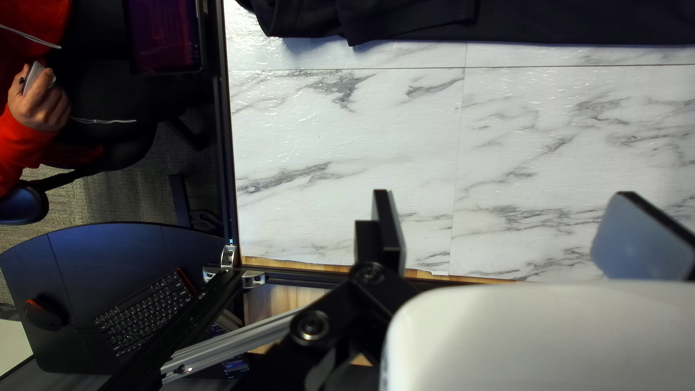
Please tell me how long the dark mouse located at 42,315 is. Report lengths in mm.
103 millimeters.
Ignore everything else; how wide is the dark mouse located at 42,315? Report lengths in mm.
66 millimeters.
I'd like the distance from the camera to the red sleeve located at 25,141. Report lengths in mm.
699 millimeters.
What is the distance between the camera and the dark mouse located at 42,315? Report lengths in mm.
923 millimeters.
